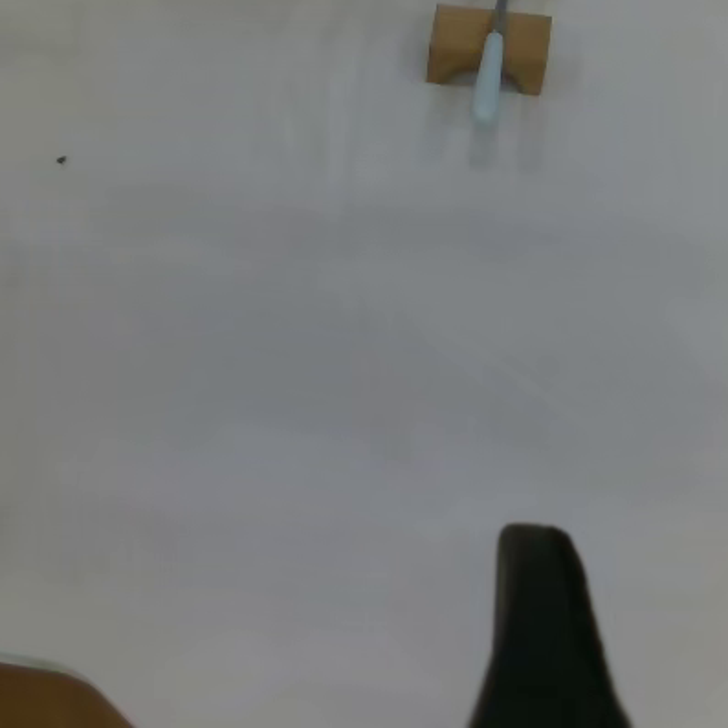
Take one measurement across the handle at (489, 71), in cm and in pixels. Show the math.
Physical span ≈ 5.0 cm
Opposite edges: (482, 125), (495, 31)
Span in the image = √((495 - 482)² + (125 - 31)²) = 95 px
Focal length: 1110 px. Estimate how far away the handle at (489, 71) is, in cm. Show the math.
Depth = focal length × physical span / span in the image = 1110 × 5.0 / 95 = 58.4 cm
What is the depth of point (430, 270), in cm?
53.6
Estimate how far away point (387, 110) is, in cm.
58.3
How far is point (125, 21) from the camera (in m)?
0.611
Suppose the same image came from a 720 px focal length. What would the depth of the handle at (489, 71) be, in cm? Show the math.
Depth = focal length × physical span / span in the image = 720 × 5.0 / 95 = 37.9 cm
